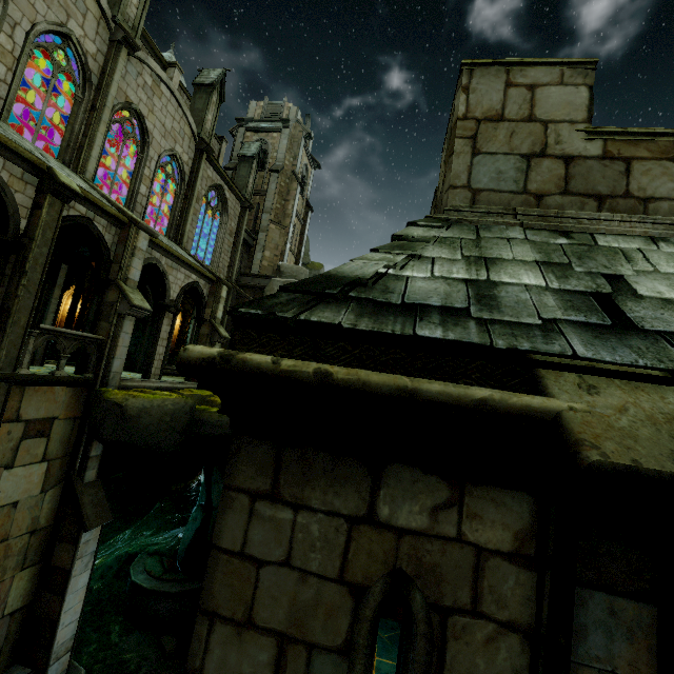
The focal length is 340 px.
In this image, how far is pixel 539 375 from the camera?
5.65ft

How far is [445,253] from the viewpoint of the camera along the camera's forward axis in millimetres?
2682

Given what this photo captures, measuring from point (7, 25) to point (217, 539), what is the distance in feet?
52.9

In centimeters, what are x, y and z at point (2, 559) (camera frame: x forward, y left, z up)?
(891, 884, -589)

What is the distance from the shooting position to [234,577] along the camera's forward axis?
181 centimetres

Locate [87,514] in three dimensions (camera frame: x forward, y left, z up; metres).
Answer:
(10.09, 7.45, -5.31)

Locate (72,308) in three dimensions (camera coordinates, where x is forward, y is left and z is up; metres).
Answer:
(19.47, 15.30, 1.67)

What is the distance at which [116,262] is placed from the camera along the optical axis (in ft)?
37.4

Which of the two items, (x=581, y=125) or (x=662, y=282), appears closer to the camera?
(x=662, y=282)

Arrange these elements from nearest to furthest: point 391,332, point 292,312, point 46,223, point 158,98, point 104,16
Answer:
point 391,332 < point 292,312 < point 46,223 < point 104,16 < point 158,98

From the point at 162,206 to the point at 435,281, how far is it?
830 inches

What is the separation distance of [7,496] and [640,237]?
13.6 m

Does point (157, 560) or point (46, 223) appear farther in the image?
point (157, 560)

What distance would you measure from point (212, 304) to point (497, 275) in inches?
656

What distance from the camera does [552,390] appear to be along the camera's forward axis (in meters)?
1.60

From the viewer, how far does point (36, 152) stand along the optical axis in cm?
955

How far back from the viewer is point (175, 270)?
48.1ft

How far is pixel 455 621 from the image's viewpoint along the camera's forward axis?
1.62 metres

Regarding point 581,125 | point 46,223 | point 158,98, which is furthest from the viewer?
point 158,98

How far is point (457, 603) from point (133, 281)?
512 inches

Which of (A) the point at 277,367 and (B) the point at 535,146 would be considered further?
(B) the point at 535,146

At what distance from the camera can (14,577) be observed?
927 cm

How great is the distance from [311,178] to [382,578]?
36782 millimetres
